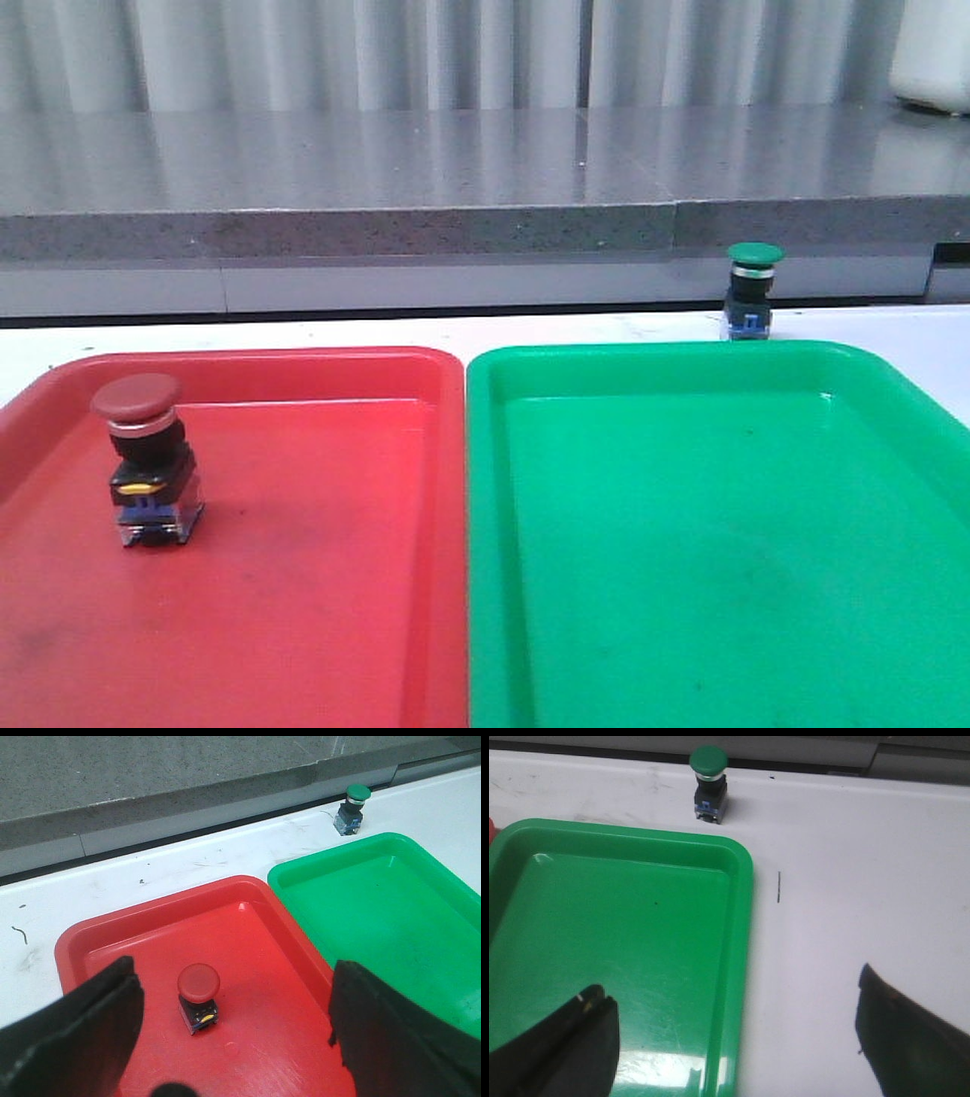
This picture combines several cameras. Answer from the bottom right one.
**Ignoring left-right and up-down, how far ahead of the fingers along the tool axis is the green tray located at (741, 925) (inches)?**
The forward distance from the fingertips along the gripper's pointing direction to the green tray located at (741, 925) is 8.2in.

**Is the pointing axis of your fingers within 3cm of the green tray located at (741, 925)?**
no

